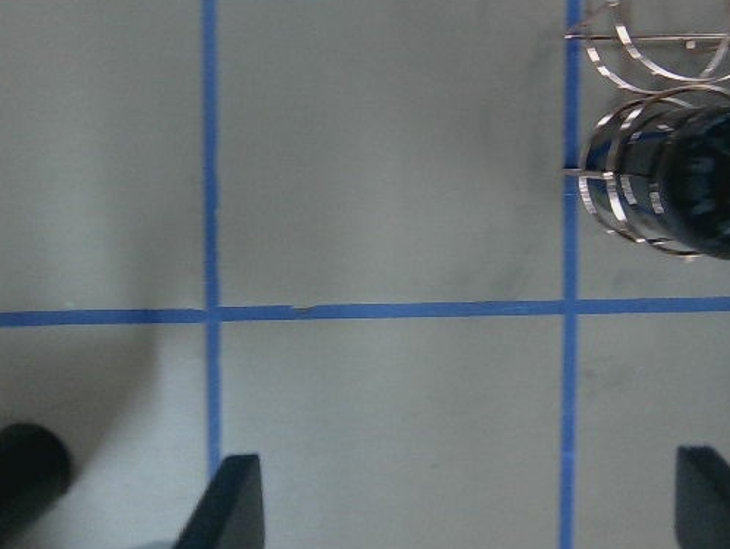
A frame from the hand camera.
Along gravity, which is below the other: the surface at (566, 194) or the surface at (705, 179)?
the surface at (566, 194)
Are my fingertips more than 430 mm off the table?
no
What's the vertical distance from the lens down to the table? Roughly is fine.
459 mm
